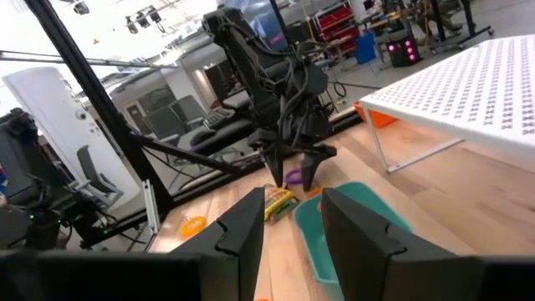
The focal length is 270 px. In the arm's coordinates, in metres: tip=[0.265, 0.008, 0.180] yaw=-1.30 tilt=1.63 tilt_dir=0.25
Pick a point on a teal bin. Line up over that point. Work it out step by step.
Teal bin: at (307, 216)
Where the gripper would land: below the picture
Error right in the picture ~ -0.022 m
Error up in the picture ~ 0.225 m
Picture right, in the arm's axes = (cos(yaw), sin(yaw)) = (cos(-1.30), sin(-1.30)) = (0.267, -0.964)
Picture up, in the arm's axes = (-sin(yaw), cos(yaw)) = (0.964, 0.267)
Move = error right * picture right + error up * picture up = -0.022 * (0.267, -0.964) + 0.225 * (0.964, 0.267) = (0.211, 0.081) m
Target = tip + move = (0.265, 0.008) + (0.211, 0.081) = (0.476, 0.089) m
Length of the move = sqrt(0.211**2 + 0.081**2) = 0.226 m
Lined up before the move (within 0.02 m)? 0.226 >= 0.02, so no
